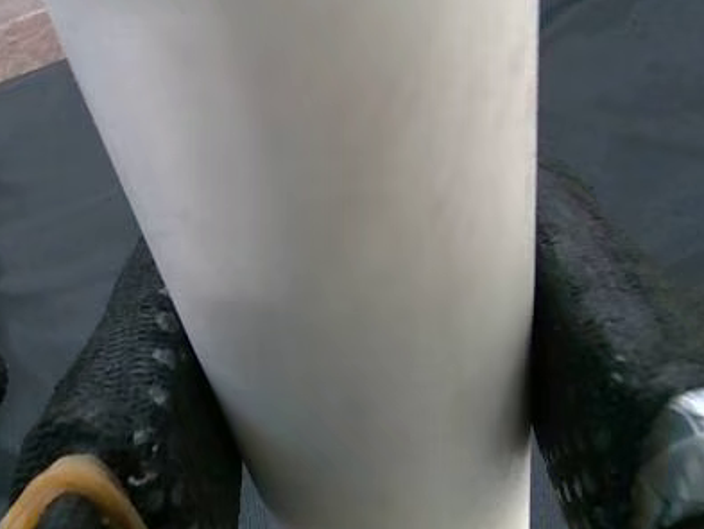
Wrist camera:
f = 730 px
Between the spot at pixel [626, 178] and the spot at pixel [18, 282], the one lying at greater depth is the spot at pixel [626, 178].
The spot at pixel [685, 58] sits 450 mm from the camera.
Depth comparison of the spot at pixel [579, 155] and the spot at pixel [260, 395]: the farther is the spot at pixel [579, 155].
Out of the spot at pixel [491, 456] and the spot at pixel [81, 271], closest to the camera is the spot at pixel [491, 456].
